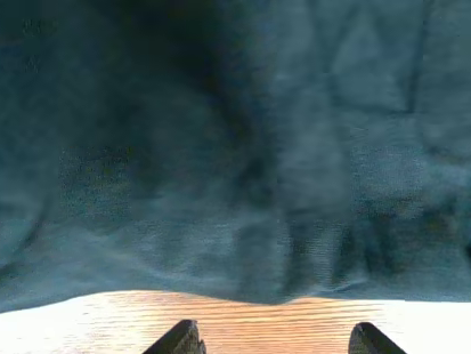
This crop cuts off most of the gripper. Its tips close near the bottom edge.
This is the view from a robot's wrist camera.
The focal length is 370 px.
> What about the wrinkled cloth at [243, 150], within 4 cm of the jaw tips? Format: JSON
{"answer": false}
